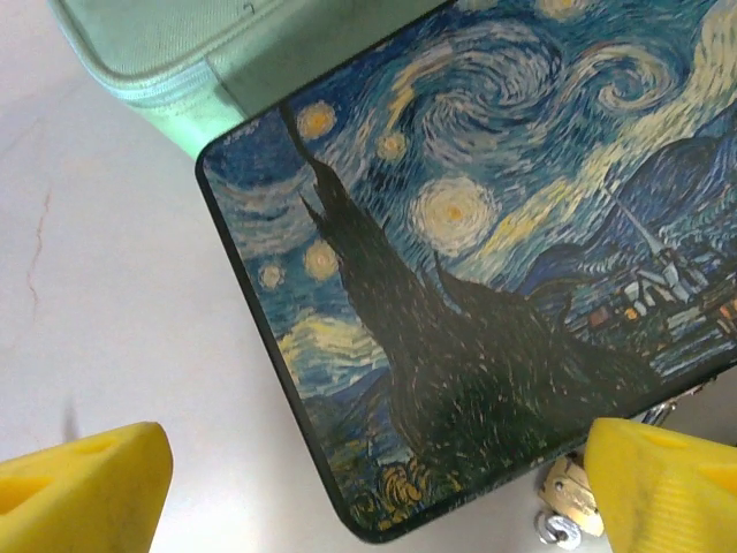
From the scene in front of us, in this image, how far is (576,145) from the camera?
0.17m

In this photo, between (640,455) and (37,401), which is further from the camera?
(37,401)

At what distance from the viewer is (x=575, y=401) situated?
154mm

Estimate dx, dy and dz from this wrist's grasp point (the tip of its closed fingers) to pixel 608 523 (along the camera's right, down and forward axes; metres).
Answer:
(0.045, 0.013, -0.006)

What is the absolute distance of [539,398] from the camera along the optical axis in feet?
0.52

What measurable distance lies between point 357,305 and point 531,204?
3.02 inches

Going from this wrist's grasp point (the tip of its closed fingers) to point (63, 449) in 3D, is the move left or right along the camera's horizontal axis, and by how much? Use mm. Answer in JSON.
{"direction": "left", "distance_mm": 55}

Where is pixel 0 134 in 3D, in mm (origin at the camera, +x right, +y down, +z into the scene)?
(-292, -112, 355)

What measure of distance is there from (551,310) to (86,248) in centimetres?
29.7

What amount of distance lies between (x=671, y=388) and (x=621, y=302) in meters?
0.03

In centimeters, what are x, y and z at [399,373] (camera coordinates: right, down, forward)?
(1.1, 3.7, 17.3)

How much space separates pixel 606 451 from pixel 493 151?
121 millimetres

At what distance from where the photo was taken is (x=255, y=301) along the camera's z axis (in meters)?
0.19

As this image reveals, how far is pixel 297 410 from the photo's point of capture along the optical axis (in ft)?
0.59

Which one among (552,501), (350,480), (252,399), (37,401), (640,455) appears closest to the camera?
(640,455)

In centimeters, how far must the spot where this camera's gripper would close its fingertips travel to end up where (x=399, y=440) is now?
8.0

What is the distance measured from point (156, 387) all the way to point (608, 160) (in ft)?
0.86

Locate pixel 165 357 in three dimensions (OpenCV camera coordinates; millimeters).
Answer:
(-123, 50, 273)

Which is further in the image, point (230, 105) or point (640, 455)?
point (230, 105)

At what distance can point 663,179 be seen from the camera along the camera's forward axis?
0.517ft

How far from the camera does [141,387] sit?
0.889ft

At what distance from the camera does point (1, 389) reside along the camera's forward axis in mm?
292

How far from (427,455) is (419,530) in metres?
0.08

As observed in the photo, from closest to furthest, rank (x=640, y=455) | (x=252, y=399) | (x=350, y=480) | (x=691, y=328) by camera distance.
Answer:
(x=640, y=455)
(x=691, y=328)
(x=350, y=480)
(x=252, y=399)

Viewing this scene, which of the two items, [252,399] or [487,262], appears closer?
[487,262]

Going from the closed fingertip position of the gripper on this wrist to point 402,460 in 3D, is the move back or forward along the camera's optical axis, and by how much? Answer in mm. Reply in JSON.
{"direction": "forward", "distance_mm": 74}

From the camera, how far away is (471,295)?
0.17 meters
